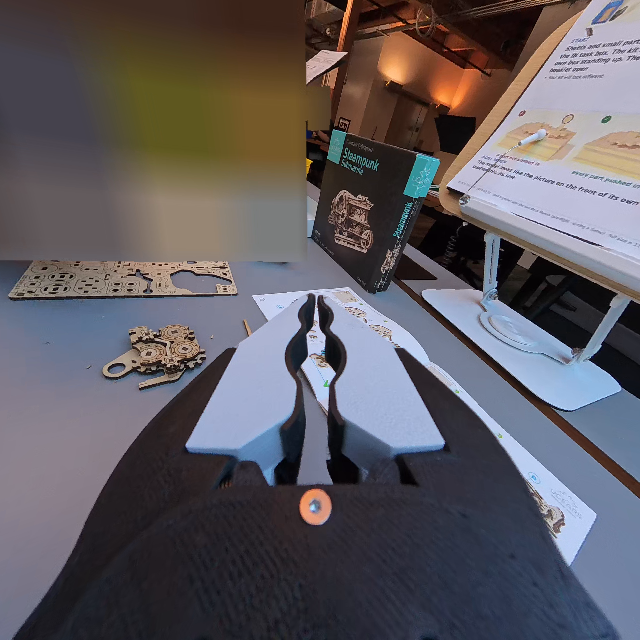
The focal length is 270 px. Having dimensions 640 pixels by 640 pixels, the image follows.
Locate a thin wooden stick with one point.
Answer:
[247, 327]

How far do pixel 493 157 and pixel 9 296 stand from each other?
50.2cm

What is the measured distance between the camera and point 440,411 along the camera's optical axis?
0.073m

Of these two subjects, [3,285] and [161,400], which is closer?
[161,400]

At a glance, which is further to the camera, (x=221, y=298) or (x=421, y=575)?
(x=221, y=298)

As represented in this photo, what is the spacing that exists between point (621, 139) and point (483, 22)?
6808mm

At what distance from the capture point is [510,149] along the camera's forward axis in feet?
1.016

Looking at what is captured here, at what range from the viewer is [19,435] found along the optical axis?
14.5 cm

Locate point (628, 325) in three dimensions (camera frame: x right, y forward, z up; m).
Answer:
(1.036, 0.902, -0.017)

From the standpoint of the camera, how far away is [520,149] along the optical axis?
0.301m

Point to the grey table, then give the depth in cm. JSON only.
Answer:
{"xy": [69, 433], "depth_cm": 15.1}

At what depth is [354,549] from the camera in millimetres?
45

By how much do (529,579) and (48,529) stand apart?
7.08 inches

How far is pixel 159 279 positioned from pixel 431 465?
30.6cm

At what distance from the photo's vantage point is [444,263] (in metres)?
1.835

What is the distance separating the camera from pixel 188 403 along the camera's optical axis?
0.075 meters

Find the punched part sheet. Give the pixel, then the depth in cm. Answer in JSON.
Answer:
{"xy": [121, 280], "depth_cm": 26.8}

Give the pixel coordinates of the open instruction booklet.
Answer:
(379, 329)

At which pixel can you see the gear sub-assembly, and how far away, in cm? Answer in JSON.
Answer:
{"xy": [157, 351], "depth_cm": 19.7}

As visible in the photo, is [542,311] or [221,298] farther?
[542,311]

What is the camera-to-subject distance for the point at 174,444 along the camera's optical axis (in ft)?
0.213

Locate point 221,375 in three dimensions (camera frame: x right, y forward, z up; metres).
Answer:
(-0.031, 0.085, -0.017)
